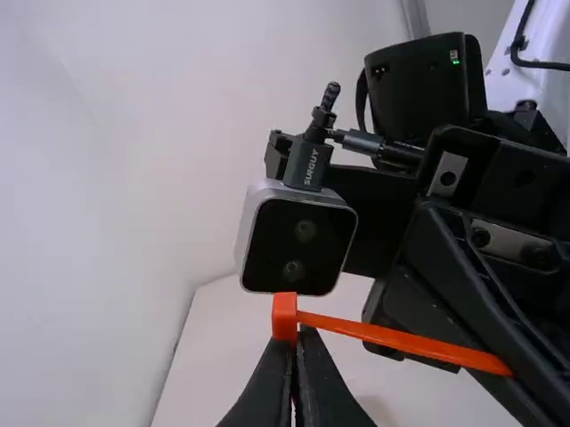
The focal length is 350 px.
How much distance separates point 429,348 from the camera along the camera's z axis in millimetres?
88

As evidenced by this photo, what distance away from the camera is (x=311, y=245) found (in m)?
0.137

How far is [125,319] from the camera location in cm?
67.2

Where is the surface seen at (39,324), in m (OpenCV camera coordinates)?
(-0.361, 0.153, 0.491)

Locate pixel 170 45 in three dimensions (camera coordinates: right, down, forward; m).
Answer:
(-0.288, -0.403, 0.812)

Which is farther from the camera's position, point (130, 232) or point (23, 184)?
point (130, 232)

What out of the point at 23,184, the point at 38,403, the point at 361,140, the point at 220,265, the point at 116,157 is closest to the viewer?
the point at 361,140

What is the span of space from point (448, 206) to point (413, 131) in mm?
92

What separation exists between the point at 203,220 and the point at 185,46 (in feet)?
1.432

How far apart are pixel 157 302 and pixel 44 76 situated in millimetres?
550

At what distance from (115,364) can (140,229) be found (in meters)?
0.361

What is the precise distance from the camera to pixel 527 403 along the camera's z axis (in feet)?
0.251

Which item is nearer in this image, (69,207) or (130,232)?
(69,207)

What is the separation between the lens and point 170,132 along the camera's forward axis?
0.875 metres

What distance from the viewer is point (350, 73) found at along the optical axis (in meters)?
0.861

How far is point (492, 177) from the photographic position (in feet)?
0.436

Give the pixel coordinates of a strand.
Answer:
(401, 342)

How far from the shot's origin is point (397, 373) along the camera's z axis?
51.1cm
